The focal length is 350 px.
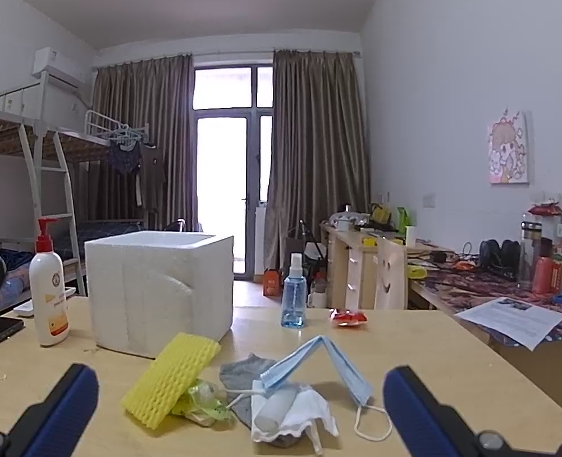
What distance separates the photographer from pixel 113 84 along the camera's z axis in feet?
12.150

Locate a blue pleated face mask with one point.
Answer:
[344,367]

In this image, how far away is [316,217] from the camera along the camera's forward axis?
12.539ft

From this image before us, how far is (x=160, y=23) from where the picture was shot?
3351 millimetres

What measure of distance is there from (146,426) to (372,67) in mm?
3847

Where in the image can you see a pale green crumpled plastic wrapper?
(204, 398)

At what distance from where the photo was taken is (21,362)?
35.5 cm

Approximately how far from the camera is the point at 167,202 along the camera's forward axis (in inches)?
150.02

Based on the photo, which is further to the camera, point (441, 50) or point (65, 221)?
point (65, 221)

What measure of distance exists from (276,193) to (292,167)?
341 millimetres

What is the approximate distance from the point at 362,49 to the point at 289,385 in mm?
4207

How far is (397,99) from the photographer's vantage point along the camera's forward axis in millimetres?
2737

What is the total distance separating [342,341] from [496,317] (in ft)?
1.273

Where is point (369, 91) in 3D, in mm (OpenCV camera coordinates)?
(1017, -1543, 3570)

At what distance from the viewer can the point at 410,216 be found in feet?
8.222

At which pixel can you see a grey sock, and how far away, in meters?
(246, 373), 0.399 meters

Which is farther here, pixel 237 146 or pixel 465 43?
pixel 237 146

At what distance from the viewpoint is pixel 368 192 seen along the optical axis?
378.7cm

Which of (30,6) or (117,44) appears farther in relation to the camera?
(117,44)

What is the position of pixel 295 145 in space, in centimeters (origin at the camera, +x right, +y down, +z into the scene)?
(16.8, -92.0, 377.3)

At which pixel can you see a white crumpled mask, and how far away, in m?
[293,417], 0.273 m
